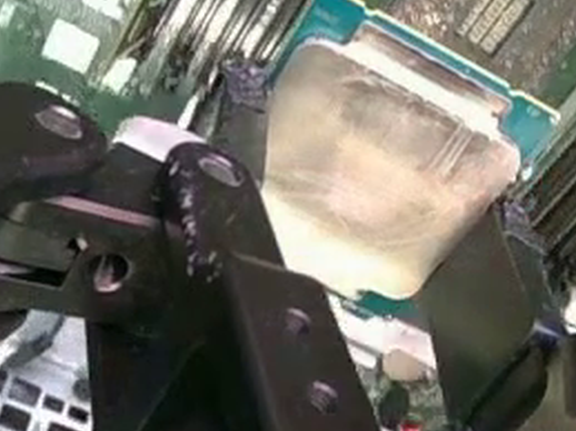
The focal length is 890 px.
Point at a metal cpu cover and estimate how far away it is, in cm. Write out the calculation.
Pixel: (388, 149)
Opposite edges: (269, 109), (472, 223)
Size in pixels = √((472 - 269)² + (223 - 109)²) = 233 px
Real size ≈ 4.0 cm
Depth = focal length · real size / size in pixels = 890 · 4.0 / 233 = 15.3 cm
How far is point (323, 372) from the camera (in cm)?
8.1
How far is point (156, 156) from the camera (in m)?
0.119
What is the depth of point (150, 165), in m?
0.117
